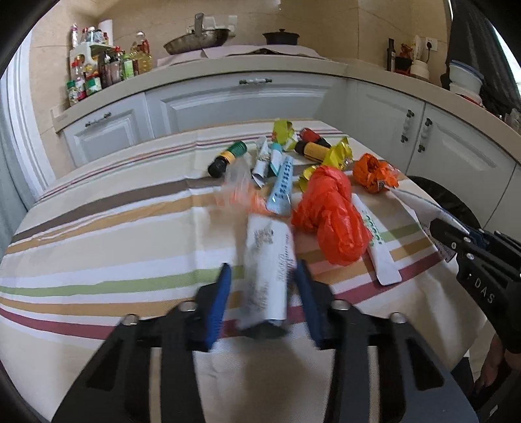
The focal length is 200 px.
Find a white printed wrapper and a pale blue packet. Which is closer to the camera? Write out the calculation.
White printed wrapper: at (270, 260), depth: about 11.9 cm
Pale blue packet: at (279, 200), depth: about 18.4 cm
Compare the depths: 11.9 < 18.4
Closer: white printed wrapper
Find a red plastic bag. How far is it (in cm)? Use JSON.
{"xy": [326, 212], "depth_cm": 13.0}
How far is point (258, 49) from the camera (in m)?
0.534
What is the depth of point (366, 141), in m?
0.694
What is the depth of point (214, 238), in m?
0.160
